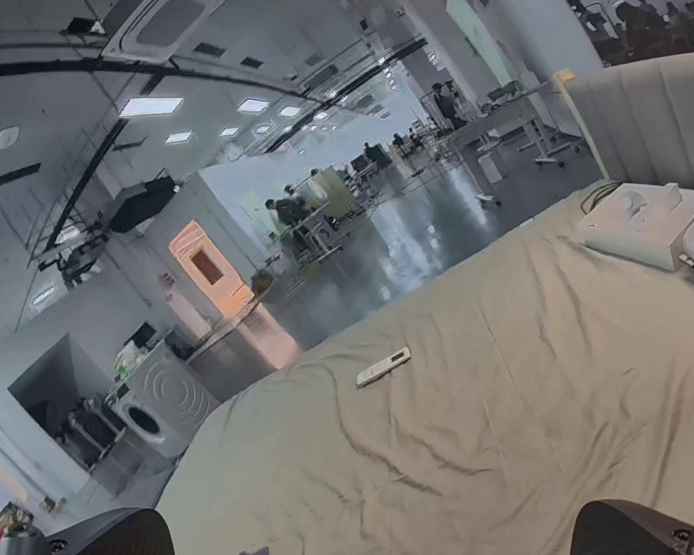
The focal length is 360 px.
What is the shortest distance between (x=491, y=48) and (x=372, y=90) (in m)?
3.747

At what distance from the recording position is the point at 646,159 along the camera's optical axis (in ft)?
2.227

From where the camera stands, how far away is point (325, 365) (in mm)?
1155

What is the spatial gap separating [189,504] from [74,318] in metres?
7.025

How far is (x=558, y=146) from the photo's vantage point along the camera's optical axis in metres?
3.327

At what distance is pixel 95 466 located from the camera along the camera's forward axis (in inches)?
189.26

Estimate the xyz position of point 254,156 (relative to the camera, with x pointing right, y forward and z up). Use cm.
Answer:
(-197.9, 738.4, 263.0)

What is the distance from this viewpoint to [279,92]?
696.1 centimetres

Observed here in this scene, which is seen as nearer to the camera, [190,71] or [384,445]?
[384,445]

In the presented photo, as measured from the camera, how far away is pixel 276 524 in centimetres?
61.1

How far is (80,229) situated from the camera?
6.262 m

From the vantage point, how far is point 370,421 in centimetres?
73.3

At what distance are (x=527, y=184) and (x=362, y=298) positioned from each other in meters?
1.864

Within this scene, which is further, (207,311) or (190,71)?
(207,311)

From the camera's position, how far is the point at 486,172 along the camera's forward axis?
3.681m

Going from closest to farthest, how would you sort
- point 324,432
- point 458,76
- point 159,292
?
point 324,432 < point 458,76 < point 159,292

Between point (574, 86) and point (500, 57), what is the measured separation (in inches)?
125.09

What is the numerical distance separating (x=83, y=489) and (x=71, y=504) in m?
0.392

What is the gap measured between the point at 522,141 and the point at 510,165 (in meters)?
1.065

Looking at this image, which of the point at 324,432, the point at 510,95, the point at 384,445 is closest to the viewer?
the point at 384,445

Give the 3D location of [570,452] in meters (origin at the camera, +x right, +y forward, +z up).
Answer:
(0.300, 0.378, -0.224)

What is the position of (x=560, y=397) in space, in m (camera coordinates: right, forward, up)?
(0.331, 0.470, -0.175)
